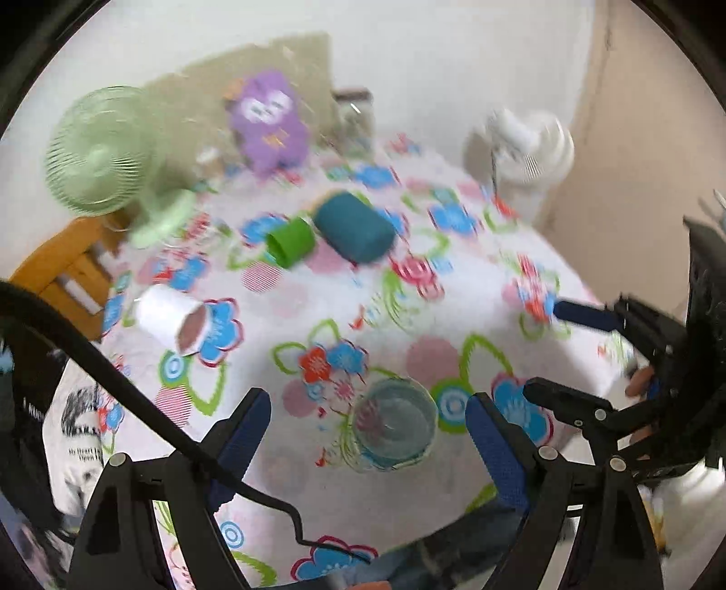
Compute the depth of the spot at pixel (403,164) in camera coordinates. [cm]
48.6

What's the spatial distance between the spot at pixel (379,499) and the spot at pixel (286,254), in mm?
274

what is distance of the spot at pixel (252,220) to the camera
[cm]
40.6

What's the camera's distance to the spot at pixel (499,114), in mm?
537

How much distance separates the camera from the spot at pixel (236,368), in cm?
27.3

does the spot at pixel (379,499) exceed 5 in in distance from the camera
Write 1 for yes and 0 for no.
1

